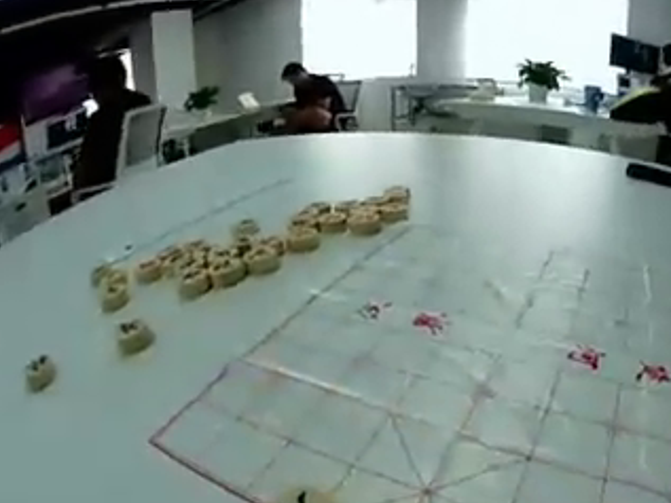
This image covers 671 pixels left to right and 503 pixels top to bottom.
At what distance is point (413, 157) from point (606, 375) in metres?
0.574

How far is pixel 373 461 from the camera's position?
0.506 ft

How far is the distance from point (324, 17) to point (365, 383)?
19.533 feet

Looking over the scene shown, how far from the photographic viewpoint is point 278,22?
5.582 metres

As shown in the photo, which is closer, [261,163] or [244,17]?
[261,163]

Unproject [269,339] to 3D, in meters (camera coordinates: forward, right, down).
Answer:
(0.247, -0.038, 0.048)

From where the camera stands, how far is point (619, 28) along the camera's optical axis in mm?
3476

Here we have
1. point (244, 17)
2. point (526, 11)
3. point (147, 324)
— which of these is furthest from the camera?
point (244, 17)

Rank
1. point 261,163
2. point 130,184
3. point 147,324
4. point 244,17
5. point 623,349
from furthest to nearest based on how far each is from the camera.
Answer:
point 244,17
point 130,184
point 261,163
point 147,324
point 623,349

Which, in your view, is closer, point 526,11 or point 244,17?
point 526,11

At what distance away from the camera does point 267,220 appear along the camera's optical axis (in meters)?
0.465

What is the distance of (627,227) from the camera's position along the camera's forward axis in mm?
368

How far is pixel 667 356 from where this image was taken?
0.183 meters

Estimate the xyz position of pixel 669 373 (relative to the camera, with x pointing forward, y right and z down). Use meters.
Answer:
(0.171, 0.165, 0.053)

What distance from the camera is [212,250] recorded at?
36.7cm

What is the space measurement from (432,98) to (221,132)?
2254 millimetres

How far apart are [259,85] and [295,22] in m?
1.026

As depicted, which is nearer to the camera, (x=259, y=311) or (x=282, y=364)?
(x=282, y=364)

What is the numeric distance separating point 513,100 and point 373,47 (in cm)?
284.0

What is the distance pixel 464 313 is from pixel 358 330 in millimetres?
61

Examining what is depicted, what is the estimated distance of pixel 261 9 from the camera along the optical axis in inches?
223.23

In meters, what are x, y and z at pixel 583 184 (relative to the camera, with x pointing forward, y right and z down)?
(0.516, 0.311, -0.102)

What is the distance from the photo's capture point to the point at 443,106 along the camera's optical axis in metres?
2.389
